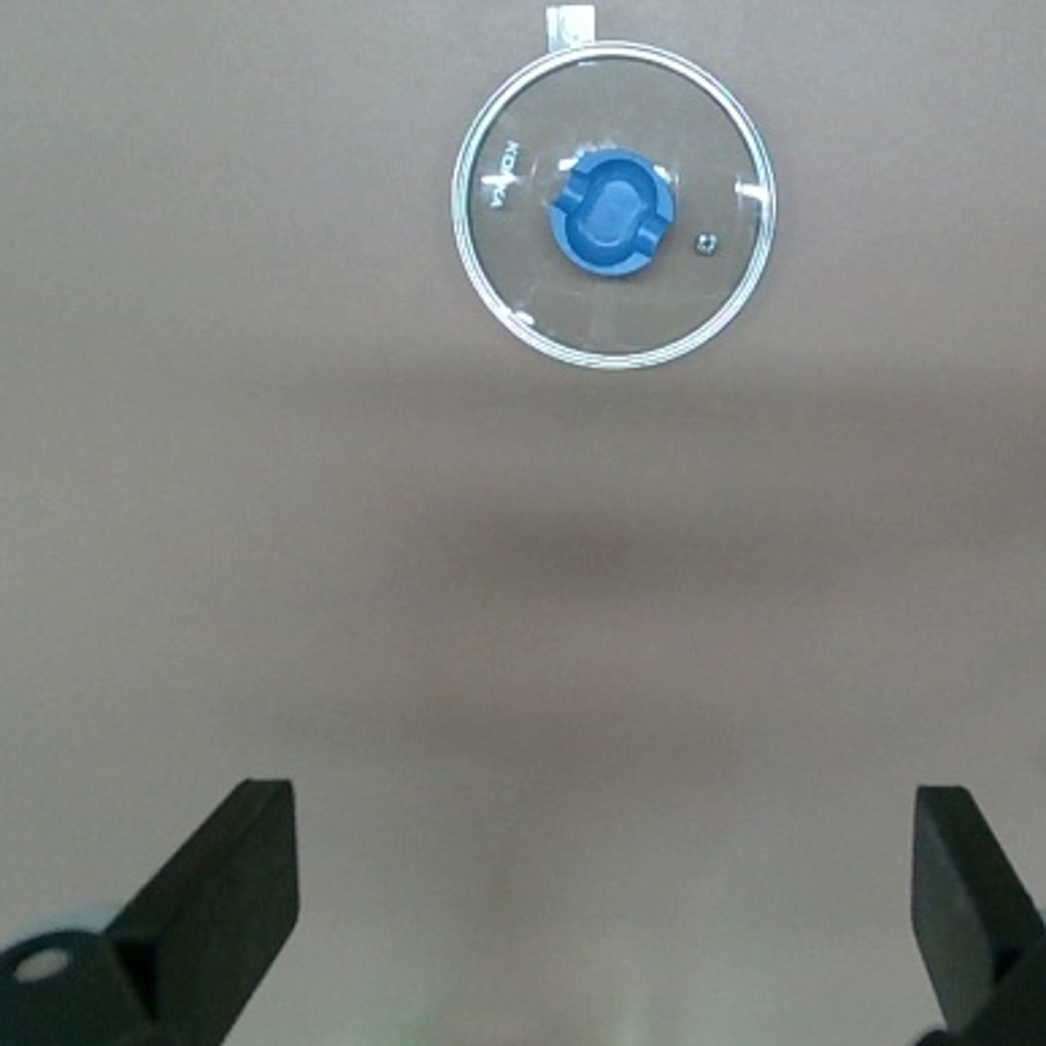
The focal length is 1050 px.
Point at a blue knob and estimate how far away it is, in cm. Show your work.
Location: (609, 214)
Endpoints: (582, 268), (642, 157)
Size in pixels = √((642 - 582)² + (268 - 157)²) = 126 px
Physical size ≈ 6.3 cm
Depth = focal length · physical size / size in pixels = 1050 · 6.3 / 126 = 52.5 cm
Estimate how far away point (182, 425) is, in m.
0.59
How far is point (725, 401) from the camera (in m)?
0.59
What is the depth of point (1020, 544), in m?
0.61
